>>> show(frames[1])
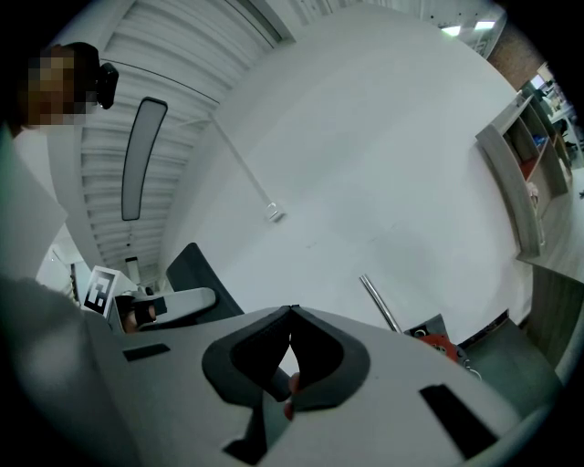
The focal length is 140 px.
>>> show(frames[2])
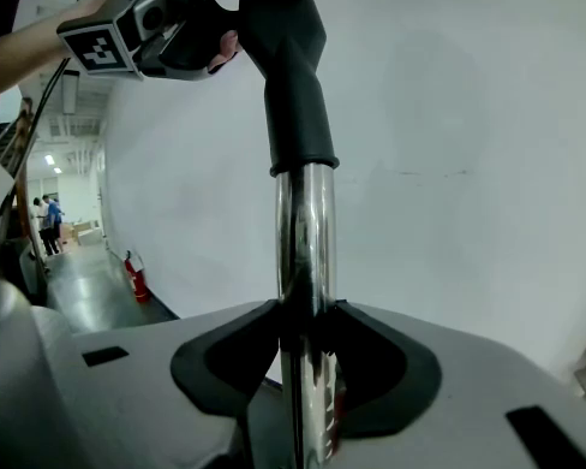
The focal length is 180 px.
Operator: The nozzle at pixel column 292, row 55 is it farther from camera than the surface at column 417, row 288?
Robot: no
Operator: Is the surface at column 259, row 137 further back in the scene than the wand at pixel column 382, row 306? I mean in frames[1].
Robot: yes
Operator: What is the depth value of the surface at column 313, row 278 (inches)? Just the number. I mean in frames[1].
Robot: 28.8
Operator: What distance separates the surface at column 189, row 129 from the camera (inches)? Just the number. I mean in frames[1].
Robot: 38.7
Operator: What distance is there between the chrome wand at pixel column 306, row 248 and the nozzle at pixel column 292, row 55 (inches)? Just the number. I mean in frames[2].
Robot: 5.0
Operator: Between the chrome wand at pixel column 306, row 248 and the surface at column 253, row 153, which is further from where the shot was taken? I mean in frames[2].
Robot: surface at column 253, row 153
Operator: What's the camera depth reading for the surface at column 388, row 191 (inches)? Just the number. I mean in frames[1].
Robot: 20.7
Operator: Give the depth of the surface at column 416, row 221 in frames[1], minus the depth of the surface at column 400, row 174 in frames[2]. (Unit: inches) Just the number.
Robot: 6.8
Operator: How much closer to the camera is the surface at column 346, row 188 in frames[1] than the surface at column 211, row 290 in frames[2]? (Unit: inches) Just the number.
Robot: 6.5
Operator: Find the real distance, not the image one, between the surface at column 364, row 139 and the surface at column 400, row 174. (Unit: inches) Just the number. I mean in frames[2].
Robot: 4.1
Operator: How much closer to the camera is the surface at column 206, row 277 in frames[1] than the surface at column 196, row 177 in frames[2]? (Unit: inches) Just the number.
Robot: 17.6
